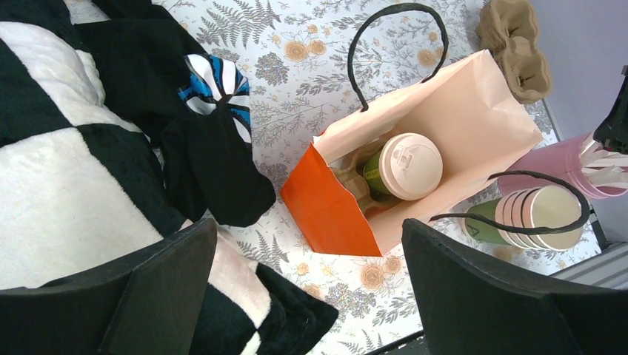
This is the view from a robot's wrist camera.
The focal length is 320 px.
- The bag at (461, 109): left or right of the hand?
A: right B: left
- A
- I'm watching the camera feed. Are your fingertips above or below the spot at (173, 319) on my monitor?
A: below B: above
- B
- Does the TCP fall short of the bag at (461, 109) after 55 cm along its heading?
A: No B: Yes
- A
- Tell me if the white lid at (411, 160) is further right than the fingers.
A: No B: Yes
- B
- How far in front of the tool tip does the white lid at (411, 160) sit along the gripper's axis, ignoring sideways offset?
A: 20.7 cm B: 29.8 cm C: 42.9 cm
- A
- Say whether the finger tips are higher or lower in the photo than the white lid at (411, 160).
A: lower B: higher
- A
